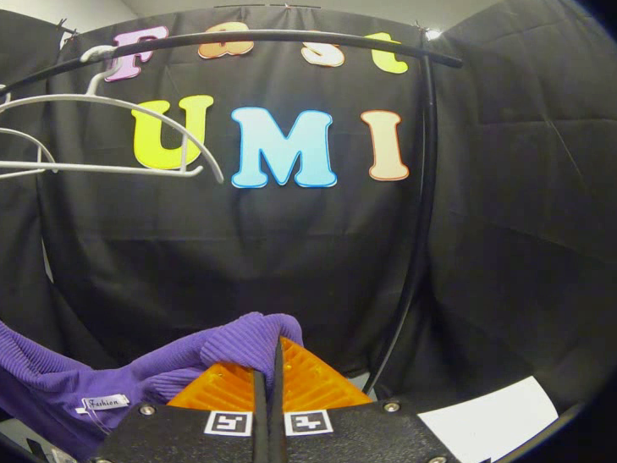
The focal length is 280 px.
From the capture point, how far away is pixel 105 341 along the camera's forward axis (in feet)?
2.555

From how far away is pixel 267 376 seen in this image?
102 mm

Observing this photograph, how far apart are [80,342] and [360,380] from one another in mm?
1310

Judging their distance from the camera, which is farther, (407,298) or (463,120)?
(463,120)

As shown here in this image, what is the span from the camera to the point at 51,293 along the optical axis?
2.266ft

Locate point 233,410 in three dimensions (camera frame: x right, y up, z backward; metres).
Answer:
(-0.023, -0.072, -0.073)

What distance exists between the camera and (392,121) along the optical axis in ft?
2.984

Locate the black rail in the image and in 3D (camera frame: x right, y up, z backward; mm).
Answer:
(267,35), at (-36, 247, -225)

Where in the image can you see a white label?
(103, 403)

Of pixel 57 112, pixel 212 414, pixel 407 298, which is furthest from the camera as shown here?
pixel 57 112

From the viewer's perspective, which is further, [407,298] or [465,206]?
[465,206]

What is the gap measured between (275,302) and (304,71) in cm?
96.0

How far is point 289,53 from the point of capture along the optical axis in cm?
82.5

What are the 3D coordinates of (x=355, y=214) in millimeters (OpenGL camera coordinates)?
(167, 65, -935)

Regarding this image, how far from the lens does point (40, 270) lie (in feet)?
2.128

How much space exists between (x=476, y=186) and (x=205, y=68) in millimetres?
1094

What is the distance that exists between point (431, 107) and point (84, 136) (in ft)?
3.594

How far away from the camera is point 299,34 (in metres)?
0.228

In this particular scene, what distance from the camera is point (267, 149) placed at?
0.840 metres
